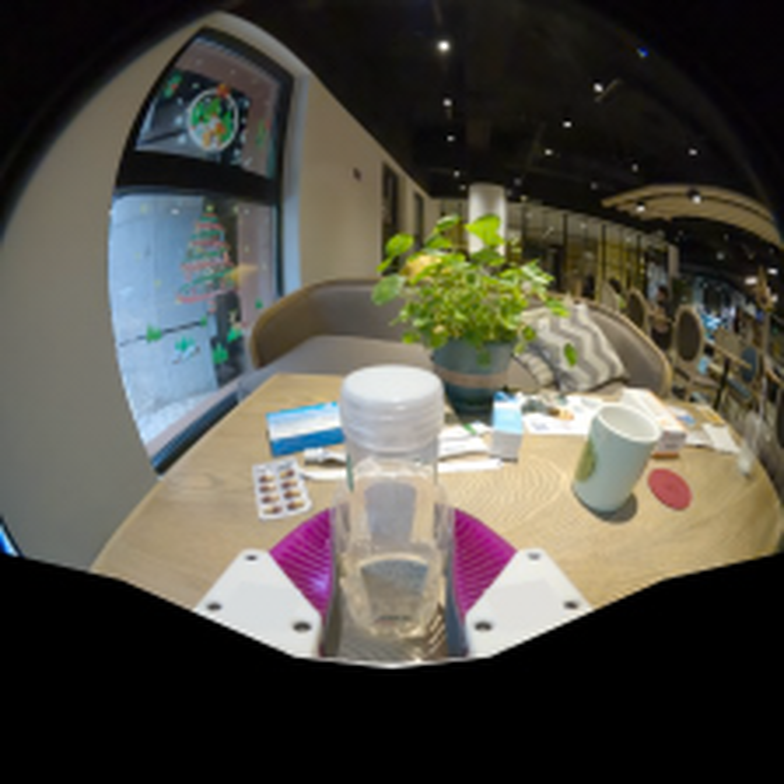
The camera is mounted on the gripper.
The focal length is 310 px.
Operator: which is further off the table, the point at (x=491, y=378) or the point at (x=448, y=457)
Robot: The point at (x=491, y=378).
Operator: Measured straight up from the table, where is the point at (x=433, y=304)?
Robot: 16.1 cm.
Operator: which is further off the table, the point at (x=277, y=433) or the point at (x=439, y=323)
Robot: The point at (x=439, y=323).
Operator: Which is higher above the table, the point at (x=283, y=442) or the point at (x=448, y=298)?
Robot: The point at (x=448, y=298).
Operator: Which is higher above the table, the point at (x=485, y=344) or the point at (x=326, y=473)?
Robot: The point at (x=485, y=344).
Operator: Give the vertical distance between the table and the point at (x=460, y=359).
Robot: 8.3 cm.
